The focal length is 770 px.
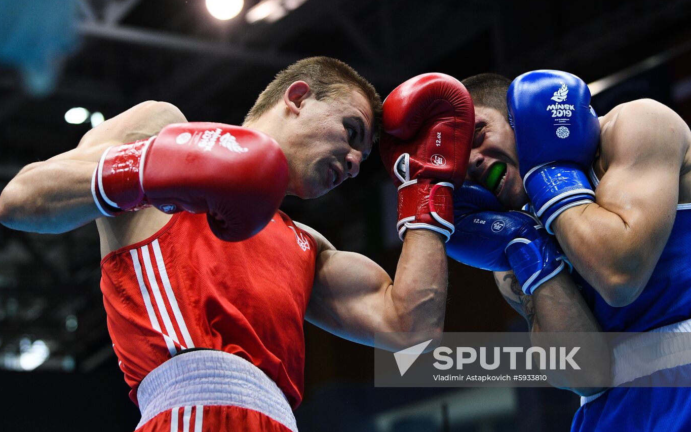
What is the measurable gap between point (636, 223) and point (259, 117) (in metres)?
1.33

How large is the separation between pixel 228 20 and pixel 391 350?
5539 millimetres

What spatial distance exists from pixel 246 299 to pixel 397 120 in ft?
2.82

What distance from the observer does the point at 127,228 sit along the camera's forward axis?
7.13 feet

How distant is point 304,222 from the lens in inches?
437

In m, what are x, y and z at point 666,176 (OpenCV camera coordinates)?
(0.91, -0.11, 2.18)

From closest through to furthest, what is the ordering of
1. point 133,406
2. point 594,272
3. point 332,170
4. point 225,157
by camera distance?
point 225,157 → point 594,272 → point 332,170 → point 133,406

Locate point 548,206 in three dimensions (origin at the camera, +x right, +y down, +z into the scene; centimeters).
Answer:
(60, -3, 229)

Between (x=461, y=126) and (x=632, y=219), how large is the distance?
710 mm

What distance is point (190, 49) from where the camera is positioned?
7693 mm

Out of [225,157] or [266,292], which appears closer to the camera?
[225,157]

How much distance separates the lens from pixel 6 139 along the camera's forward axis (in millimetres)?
10223

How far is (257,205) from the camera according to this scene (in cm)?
184

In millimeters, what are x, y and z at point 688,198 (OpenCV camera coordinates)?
(1013, -52, 2271)

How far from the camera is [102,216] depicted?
2132mm

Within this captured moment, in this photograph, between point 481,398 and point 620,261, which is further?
point 481,398

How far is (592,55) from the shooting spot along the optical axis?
7124mm

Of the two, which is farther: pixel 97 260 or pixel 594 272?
pixel 97 260

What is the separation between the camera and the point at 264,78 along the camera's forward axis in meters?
9.77

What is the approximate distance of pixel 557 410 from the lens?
536cm

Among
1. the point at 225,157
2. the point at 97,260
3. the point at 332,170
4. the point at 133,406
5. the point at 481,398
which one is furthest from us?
the point at 97,260

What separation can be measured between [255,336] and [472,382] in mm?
4111

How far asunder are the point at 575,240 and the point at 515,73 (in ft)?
18.1
